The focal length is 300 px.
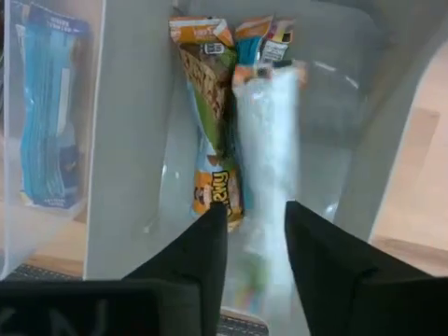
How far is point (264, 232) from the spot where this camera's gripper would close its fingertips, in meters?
0.082

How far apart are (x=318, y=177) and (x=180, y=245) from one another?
0.478ft

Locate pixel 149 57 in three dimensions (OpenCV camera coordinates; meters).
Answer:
(-0.039, -0.058, 0.159)

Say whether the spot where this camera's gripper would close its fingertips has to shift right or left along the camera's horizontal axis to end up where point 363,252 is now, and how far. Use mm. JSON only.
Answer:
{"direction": "right", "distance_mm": 18}

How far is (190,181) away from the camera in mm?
213

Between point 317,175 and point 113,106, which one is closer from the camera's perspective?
point 113,106

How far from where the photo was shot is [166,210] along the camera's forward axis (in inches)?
8.77

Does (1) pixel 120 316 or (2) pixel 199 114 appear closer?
(1) pixel 120 316

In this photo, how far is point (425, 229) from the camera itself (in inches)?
7.85

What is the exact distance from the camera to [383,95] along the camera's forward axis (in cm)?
16.0

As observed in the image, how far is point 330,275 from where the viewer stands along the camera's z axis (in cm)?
7.0

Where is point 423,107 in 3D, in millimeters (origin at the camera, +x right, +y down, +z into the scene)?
(125, -38, 184)

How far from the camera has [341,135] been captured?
0.189 metres

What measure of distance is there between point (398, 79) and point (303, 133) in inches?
2.48

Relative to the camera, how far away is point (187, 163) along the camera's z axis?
210mm

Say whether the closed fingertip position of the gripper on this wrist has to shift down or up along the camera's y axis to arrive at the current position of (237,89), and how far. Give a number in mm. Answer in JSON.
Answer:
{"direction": "up", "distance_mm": 61}

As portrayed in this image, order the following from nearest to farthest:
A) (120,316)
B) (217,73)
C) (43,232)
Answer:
(120,316), (217,73), (43,232)

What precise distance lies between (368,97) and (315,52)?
0.042 metres

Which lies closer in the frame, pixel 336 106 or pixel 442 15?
pixel 442 15

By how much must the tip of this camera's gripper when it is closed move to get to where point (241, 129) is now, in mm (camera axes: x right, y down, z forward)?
(-4, -40, 65)

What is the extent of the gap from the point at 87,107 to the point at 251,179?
0.123 meters

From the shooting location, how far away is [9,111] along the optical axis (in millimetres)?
199

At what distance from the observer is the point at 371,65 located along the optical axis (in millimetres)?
172

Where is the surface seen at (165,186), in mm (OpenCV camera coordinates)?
(-41, 13, 215)

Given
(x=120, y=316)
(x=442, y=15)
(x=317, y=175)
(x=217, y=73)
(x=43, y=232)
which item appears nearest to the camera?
(x=120, y=316)

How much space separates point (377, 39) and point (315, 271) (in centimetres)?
14.8

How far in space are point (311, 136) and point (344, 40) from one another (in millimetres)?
60
